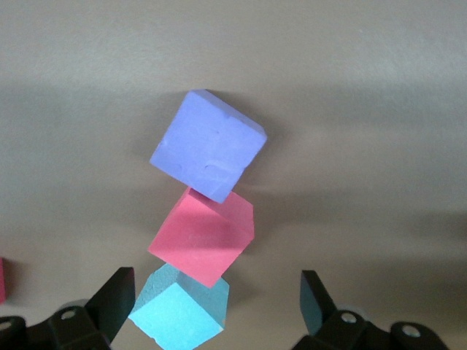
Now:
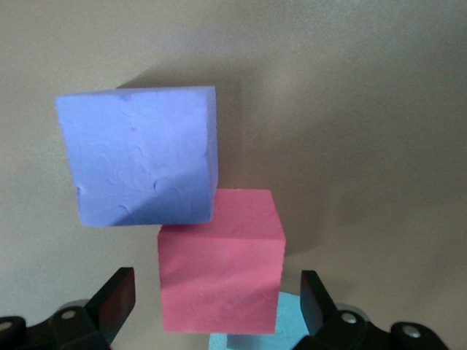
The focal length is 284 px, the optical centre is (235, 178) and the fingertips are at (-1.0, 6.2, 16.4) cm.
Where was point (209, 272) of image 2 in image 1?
[201, 230]
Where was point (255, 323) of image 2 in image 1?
[203, 275]
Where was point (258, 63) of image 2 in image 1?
[293, 131]
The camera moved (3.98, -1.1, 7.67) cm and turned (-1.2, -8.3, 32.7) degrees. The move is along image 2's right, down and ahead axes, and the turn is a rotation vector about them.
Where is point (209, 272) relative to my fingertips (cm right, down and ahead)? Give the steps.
Match in image 1: (201, 230)
Lens distortion: small
With the camera's turn undone = (201, 230) rotated by (1.2, 8.3, -32.7) degrees = (272, 223)
Shift in x = 272 - 209 = 63 px
Pixels from centre = 272 - 235 = 37 px
Depth = (focal length · move right - pixels from centre · move ahead) / shift = (284 · 3.98 - 37 · 7.67) / 63 = (1130.32 - 283.79) / 63 = 846.53 / 63 = 13.4 cm
Right of the camera = (x - centre x) · depth / focal length = (209 - 235) · 13.4 / 284 = -1.2 cm
Down from the camera = (y - centre y) · depth / focal length = (272 - 178) · 13.4 / 284 = 4.4 cm
Offset = (right, down, depth) - fingertips = (-1.2, 4.4, 13.4) - (-1.0, 6.2, 16.4) = (-0.2, -1.8, -3.0) cm
Between the fingers? no
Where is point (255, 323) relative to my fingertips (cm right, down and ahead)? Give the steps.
Match in image 1: (203, 275)
Lens distortion: small
With the camera's turn undone = (203, 275) rotated by (1.2, 8.3, -32.7) degrees = (298, 260)
Shift in y = 260 - 323 = -63 px
Pixels from centre = 260 - 178 = 82 px
Depth = (focal length · move down - pixels from centre · move ahead) / shift = (284 · (-1.1) - 82 · 7.67) / (-63) = (-312.4 - 628.94) / (-63) = -941.34 / (-63) = 14.9 cm
Right of the camera = (x - centre x) · depth / focal length = (255 - 235) · 14.9 / 284 = 1.0 cm
Down from the camera = (y - centre y) · depth / focal length = (323 - 178) · 14.9 / 284 = 7.6 cm
Offset = (right, down, depth) - fingertips = (1.0, 7.6, 14.9) - (-1.0, 6.2, 16.4) = (2.0, 1.4, -1.5) cm
Between the fingers? maybe
